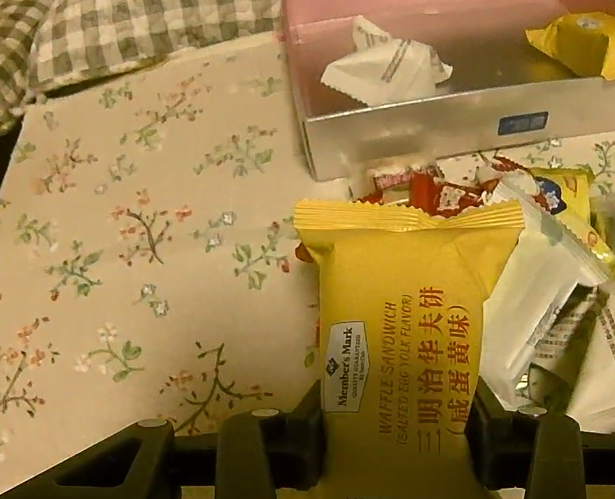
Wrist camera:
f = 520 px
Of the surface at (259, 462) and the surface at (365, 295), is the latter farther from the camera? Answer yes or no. Yes
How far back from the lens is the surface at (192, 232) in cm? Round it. 29 cm
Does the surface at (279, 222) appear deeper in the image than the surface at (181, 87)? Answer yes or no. No
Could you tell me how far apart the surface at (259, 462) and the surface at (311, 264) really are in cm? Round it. 19 cm
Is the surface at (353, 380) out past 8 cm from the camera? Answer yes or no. Yes
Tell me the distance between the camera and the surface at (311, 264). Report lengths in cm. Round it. 26 cm
